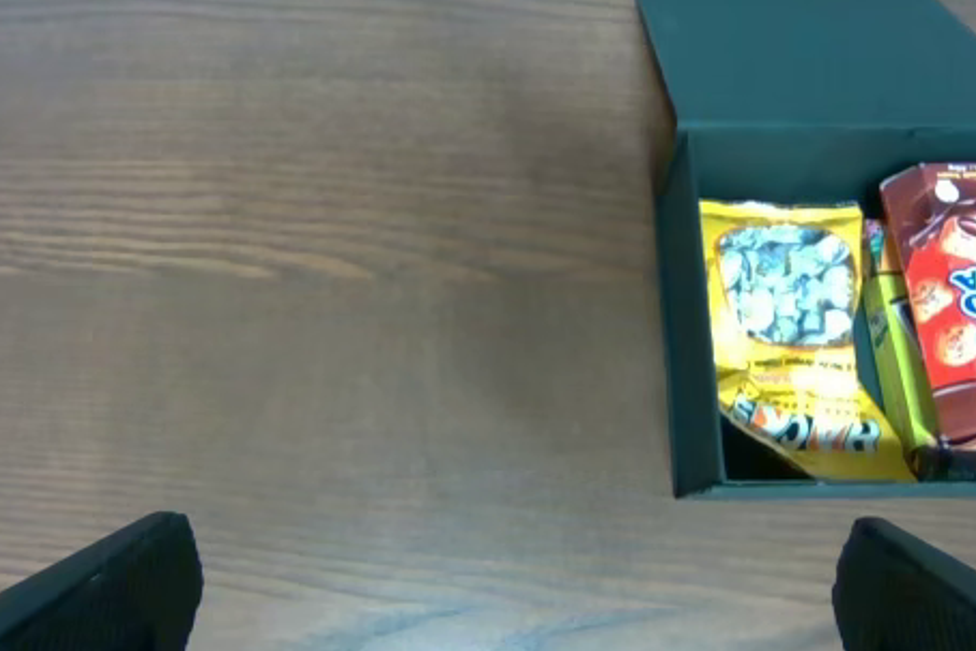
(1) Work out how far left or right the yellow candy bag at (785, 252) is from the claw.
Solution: 150 mm right
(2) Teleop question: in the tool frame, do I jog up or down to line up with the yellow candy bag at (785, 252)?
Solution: down
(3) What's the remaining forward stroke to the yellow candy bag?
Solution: approx. 286 mm
